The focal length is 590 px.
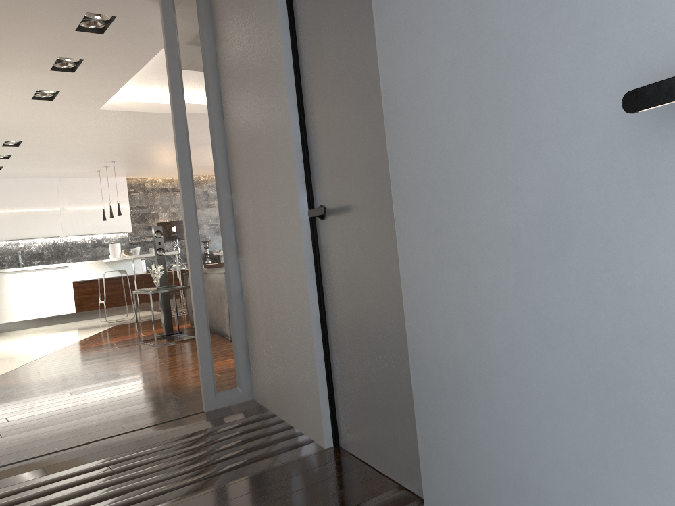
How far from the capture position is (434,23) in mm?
1144

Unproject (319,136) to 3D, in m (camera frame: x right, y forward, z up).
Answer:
(-0.07, 2.34, 0.46)

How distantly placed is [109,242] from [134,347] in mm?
5758

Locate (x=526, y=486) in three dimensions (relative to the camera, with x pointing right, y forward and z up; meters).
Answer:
(0.33, 1.03, -0.41)

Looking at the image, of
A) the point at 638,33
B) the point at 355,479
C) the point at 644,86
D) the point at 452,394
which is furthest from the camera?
the point at 355,479

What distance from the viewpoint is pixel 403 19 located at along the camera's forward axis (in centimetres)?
125

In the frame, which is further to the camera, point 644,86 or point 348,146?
point 348,146

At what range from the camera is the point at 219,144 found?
136 inches

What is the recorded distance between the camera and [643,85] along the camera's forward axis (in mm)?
732

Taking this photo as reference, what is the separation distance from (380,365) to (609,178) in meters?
1.36

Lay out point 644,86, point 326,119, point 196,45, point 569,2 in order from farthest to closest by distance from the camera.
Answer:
point 196,45 > point 326,119 > point 569,2 > point 644,86

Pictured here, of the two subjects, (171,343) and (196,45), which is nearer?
(196,45)

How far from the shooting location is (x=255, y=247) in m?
3.12

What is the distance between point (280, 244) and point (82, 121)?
5.12 m

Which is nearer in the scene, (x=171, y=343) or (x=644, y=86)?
(x=644, y=86)

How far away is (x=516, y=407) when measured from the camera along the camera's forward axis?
1.03 m

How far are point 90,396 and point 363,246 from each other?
287 centimetres

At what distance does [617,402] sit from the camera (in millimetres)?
824

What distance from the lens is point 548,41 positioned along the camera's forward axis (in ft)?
2.87

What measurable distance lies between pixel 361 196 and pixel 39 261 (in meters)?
10.3

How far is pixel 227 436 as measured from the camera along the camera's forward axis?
2.83 m

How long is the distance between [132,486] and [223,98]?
2.06 metres

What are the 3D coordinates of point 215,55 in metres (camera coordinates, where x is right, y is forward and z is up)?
(-0.69, 3.46, 1.12)
